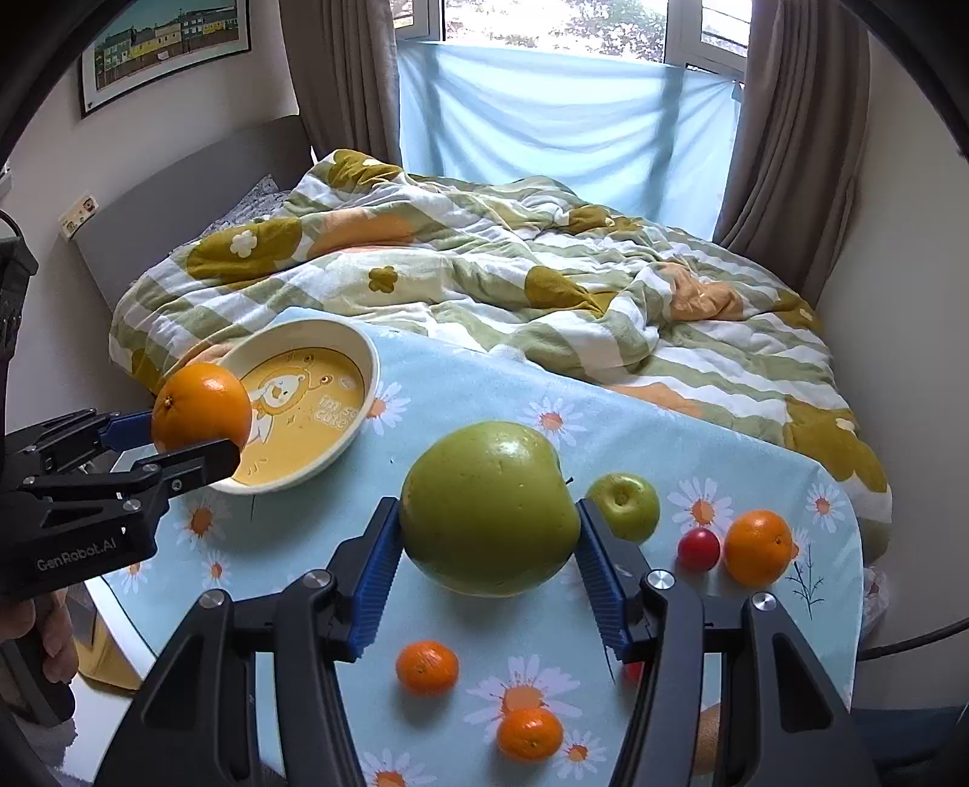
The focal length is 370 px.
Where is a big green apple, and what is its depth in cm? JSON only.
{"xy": [489, 507], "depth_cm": 9.1}
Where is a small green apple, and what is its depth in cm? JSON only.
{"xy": [625, 506], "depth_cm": 21.1}
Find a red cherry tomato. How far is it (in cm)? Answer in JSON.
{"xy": [698, 548], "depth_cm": 21.2}
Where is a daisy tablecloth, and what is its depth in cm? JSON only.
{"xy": [485, 388], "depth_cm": 33.1}
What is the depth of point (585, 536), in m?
0.098
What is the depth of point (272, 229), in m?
0.744
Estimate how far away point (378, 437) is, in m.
0.299
